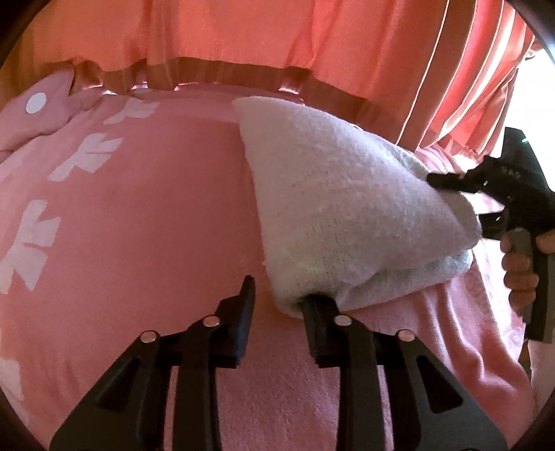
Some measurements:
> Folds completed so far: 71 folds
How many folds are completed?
71 folds have been completed.
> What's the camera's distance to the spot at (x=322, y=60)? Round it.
around 13 inches
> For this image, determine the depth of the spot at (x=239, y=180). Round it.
around 9 inches
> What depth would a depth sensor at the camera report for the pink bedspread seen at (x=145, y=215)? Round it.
around 7 inches
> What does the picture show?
The picture shows a grey cloth on a pink printed bedspread, with black grippers close to it.
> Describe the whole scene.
A grey cloth lies folded or draped on a pink bedspread with pale leaf-like prints. Black gripper fingers reach in from the bottom edge, and a hand holds another black gripper at the right, touching the cloth. Reddish-orange fabric hangs in the background.
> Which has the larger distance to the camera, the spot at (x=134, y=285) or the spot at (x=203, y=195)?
the spot at (x=203, y=195)
